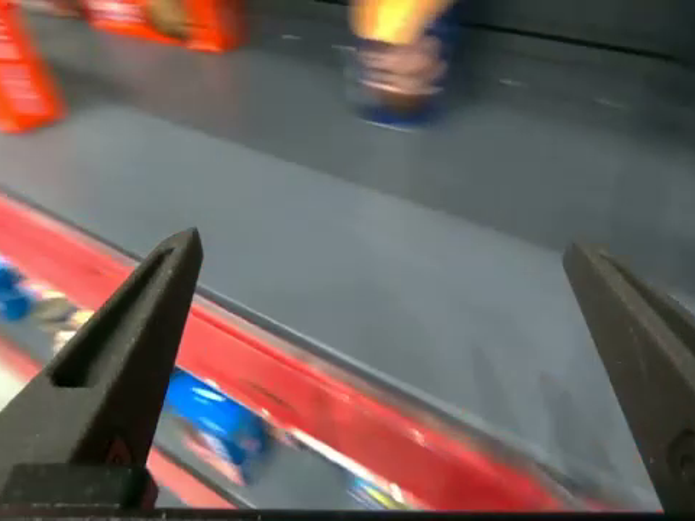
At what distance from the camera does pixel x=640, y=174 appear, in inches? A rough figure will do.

13 in

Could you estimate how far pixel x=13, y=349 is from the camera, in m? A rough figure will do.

0.75 m

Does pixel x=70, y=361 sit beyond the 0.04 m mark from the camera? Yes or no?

Yes

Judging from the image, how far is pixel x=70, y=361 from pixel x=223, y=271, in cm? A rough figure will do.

20 cm

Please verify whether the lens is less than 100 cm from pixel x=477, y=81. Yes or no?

Yes

